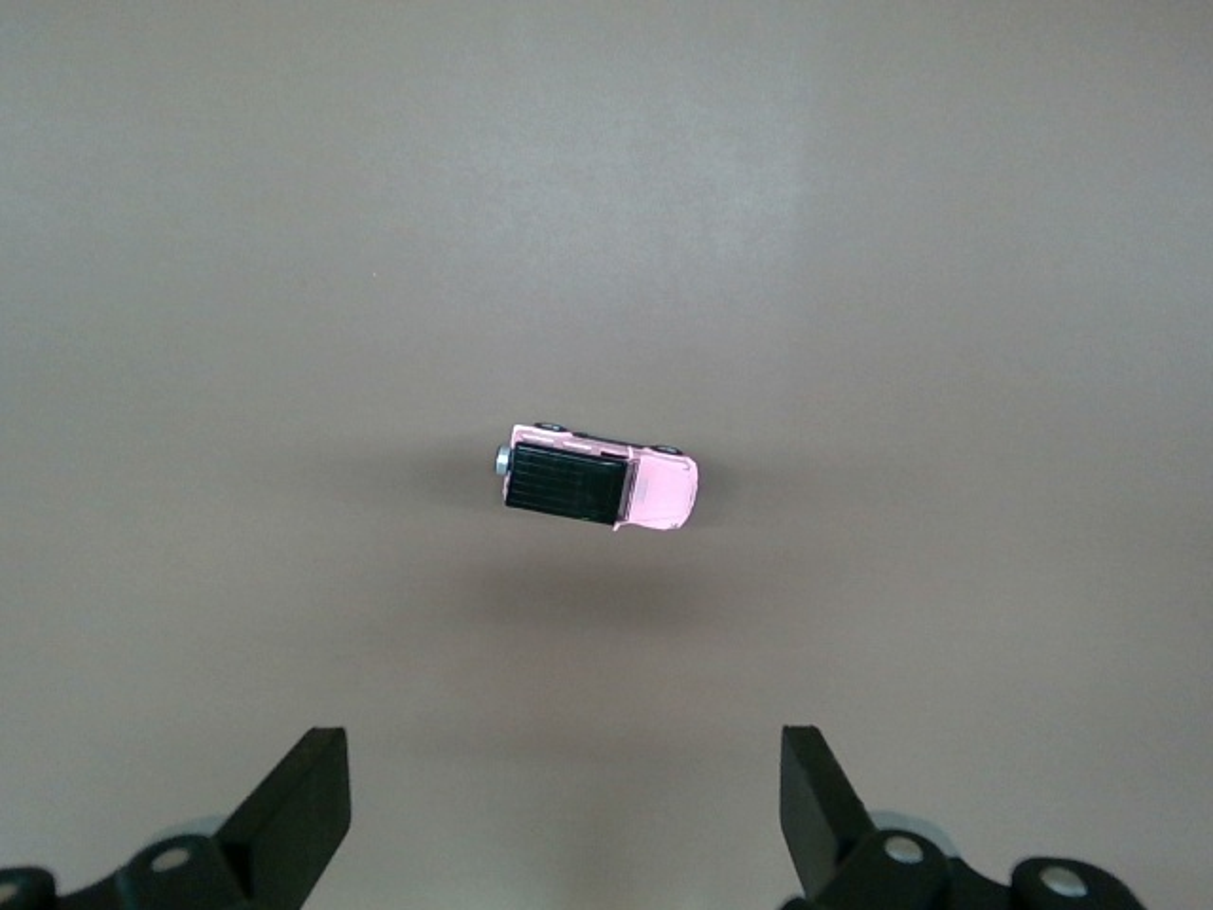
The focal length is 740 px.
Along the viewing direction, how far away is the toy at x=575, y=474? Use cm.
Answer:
approx. 45.6 cm
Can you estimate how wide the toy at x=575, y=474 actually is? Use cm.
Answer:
approx. 5.3 cm
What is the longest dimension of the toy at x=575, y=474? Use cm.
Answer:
approx. 12.8 cm
